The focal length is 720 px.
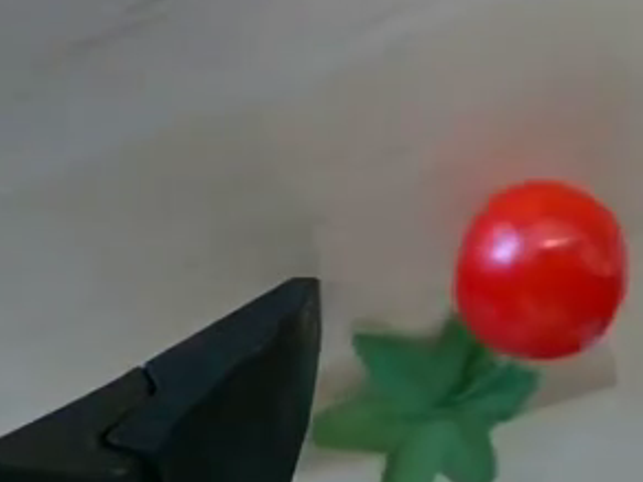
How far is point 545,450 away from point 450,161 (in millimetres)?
73

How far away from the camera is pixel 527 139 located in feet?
0.331

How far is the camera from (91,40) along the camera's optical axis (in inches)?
3.58

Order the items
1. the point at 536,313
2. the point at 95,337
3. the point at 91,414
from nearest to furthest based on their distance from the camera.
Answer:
1. the point at 91,414
2. the point at 536,313
3. the point at 95,337

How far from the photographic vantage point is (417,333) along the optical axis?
0.119 metres

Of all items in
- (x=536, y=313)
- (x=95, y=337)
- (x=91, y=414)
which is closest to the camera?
(x=91, y=414)

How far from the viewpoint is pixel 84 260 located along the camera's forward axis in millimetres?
110

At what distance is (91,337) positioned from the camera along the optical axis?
118 millimetres

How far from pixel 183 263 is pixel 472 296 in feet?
0.140

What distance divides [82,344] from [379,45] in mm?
65

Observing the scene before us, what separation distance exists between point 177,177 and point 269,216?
14 mm

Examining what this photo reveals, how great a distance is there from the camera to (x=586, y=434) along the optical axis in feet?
0.464

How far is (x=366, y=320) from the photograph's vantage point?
0.390 feet

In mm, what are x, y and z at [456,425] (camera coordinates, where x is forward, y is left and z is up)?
(127, -24, -33)

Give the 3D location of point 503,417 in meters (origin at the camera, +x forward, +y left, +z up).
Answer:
(0.129, -0.033, -0.032)

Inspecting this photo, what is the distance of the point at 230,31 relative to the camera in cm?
9.1

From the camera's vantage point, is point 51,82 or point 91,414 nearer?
point 91,414

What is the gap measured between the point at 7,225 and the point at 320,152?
43mm

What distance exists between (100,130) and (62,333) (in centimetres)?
3.5

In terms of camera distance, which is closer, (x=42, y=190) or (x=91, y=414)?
(x=91, y=414)

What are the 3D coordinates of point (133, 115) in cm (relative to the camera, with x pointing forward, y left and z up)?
(9.7, 2.4, 1.6)

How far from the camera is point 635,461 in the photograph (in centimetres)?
14.8

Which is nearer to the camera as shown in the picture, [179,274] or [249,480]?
[249,480]
